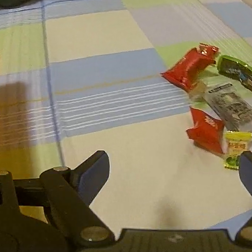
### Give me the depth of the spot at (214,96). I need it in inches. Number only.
13.1

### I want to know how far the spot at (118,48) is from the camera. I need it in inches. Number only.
17.1

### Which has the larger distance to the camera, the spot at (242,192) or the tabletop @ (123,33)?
tabletop @ (123,33)

